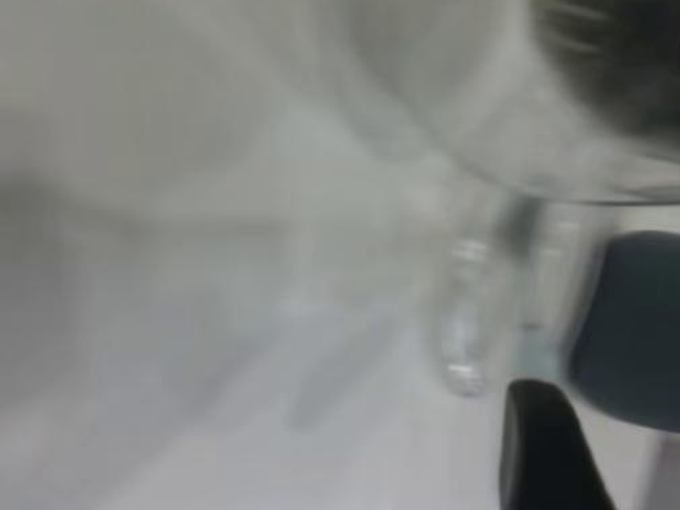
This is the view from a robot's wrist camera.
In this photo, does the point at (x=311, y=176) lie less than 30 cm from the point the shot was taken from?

yes

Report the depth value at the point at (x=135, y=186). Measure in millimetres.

Somewhere near 130 mm.

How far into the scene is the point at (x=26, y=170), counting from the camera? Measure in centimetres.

11.2 cm.

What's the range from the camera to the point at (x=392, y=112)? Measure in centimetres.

Close to 19.6 cm.

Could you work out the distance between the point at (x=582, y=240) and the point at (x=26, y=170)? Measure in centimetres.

31.2 cm

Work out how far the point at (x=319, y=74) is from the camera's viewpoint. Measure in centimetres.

16.6 cm, roughly.

